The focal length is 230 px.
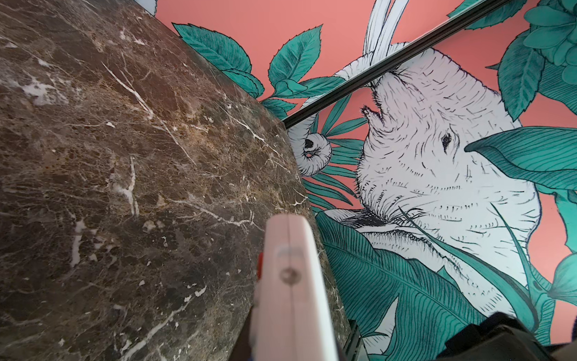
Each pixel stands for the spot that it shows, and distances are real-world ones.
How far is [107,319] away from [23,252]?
0.082 meters

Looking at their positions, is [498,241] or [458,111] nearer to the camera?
[498,241]

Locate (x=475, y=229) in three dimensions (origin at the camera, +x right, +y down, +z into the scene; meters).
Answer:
(0.543, 0.133, 0.691)

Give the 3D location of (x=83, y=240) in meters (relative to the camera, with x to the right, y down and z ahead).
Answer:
(-0.188, 0.052, 0.213)

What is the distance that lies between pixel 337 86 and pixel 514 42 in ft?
1.721

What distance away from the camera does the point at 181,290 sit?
0.921 ft

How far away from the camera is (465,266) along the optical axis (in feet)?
2.269

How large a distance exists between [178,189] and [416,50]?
0.872 metres

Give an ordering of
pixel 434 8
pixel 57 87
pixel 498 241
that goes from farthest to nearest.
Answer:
pixel 434 8 → pixel 498 241 → pixel 57 87

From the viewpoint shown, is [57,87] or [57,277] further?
[57,87]

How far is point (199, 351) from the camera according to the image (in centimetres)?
27.3

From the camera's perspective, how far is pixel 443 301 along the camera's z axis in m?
0.705

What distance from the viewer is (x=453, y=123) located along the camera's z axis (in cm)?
74.9

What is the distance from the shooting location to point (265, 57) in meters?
0.668

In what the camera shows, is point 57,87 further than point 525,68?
No

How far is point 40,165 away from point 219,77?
17.36 inches

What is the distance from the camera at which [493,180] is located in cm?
68.6

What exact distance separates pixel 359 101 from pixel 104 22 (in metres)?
0.775

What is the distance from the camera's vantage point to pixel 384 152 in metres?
0.828

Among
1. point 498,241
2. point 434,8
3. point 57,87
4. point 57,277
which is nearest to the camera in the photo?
point 57,277

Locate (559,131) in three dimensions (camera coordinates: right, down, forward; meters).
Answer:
(0.723, -0.121, 0.637)

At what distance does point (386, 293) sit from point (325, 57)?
0.736 meters

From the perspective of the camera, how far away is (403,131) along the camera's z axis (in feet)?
2.657
